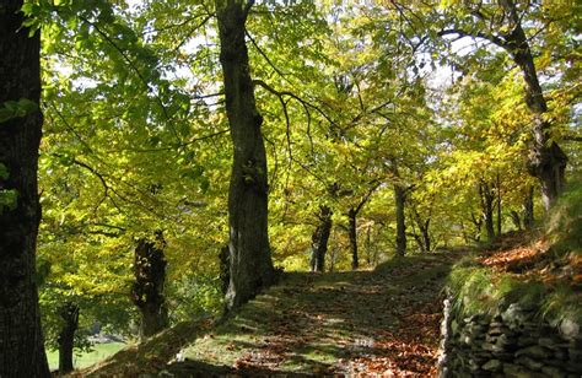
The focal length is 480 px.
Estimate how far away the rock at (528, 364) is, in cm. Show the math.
Edge pixels: (517, 359), (542, 367)
True size ≈ 24.0 cm
Size in the image = √((542 - 517)² + (367 - 359)²) = 26 px
Distance = focal length × true size / size in the image = 480 × 24.0 / 26 = 443.1 cm
